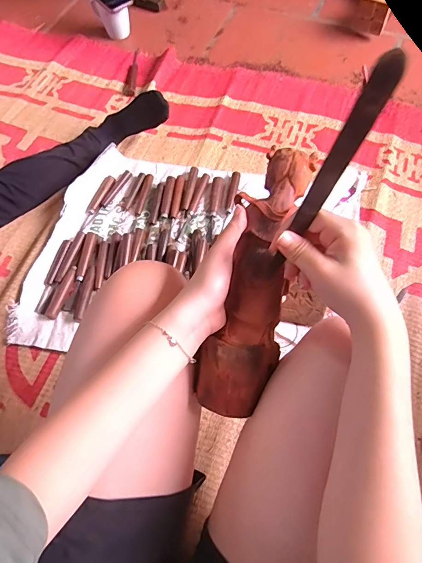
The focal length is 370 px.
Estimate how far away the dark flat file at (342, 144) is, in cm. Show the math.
Edges: (400, 49), (301, 235)
Actual size ≈ 15.9 cm
Apparent size = √((400 - 301)² + (235 - 49)²) = 211 px
Depth = focal length × actual size / apparent size = 370 × 15.9 / 211 = 27.9 cm
